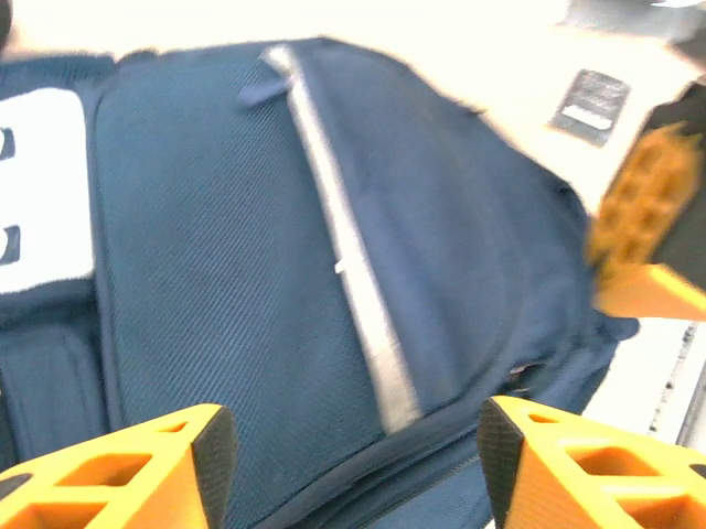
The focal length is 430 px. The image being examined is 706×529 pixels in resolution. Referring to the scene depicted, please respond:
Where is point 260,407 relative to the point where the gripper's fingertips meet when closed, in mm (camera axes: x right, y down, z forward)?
(-33, 18, 62)

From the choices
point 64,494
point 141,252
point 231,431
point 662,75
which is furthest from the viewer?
point 662,75

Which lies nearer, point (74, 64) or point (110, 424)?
point (110, 424)

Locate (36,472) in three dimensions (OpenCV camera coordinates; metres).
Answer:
(-0.047, 0.032, 0.064)

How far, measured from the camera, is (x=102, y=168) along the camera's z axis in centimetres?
21.6

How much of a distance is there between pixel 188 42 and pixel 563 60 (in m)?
0.348

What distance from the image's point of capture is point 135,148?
21.8 cm

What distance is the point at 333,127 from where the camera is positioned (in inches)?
7.92

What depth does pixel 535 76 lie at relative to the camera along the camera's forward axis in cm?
38.9

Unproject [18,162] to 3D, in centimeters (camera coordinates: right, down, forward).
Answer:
(-17.0, -5.1, 21.9)

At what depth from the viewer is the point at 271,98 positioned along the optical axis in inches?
8.97

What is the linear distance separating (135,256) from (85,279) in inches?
1.06

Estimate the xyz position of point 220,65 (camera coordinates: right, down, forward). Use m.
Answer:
(-0.073, -0.111, 0.242)

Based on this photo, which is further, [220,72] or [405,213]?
[220,72]

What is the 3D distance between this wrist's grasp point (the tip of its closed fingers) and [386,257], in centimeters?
8.2

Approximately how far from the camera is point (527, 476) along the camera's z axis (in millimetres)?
69

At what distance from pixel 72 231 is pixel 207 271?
75mm

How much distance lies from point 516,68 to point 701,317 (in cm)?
32.6

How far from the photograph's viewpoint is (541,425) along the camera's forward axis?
0.245ft

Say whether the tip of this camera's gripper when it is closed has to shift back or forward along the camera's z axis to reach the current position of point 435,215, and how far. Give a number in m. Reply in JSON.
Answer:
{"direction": "forward", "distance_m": 0.075}

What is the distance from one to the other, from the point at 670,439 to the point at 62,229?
0.348 meters

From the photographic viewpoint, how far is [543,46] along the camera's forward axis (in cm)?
41.0

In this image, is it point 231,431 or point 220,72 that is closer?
point 231,431

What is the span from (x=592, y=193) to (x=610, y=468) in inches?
12.15

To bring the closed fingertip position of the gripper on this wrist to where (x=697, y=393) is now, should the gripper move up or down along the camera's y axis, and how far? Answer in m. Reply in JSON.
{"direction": "down", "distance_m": 0.049}

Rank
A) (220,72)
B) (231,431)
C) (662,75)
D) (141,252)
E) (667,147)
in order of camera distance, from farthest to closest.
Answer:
(662,75)
(220,72)
(141,252)
(667,147)
(231,431)

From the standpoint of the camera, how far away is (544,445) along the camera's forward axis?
0.068 metres
